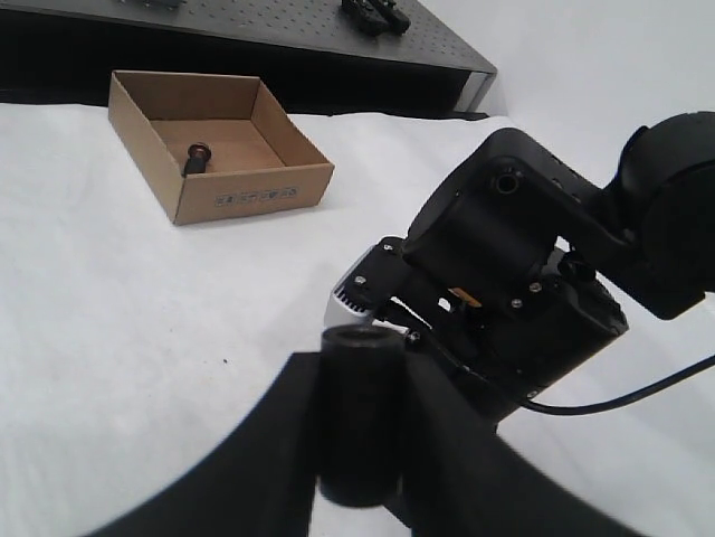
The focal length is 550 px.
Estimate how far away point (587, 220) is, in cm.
22.5
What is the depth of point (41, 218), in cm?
39.5
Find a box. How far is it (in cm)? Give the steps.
Location: (241, 185)
Edges: (126, 146), (322, 155)
Size in the image = sqrt((322 - 126)^2 + (155 - 146)^2) = 196 px
Actual size: about 17.1 cm
Depth = focal length * actual size / size in the image = 550 * 17.1 / 196 = 48.0 cm
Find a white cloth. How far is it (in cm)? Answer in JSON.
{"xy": [148, 329], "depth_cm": 36.3}
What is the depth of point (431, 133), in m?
0.768
